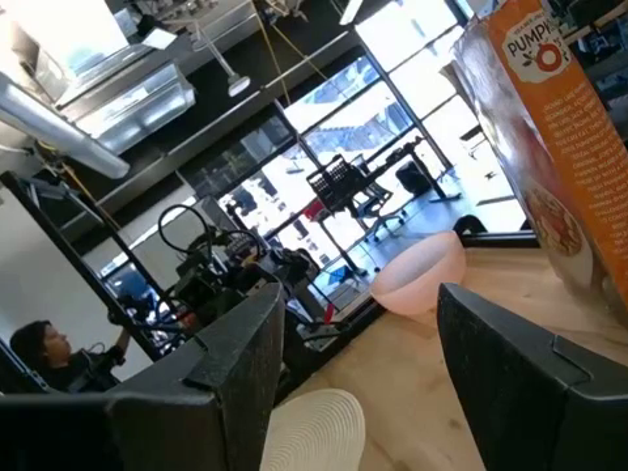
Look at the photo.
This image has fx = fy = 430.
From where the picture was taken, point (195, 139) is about four hundred twenty-nine centimetres away.
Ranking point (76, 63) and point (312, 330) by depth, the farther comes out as point (76, 63).
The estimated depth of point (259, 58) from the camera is four hundred twenty-five centimetres.
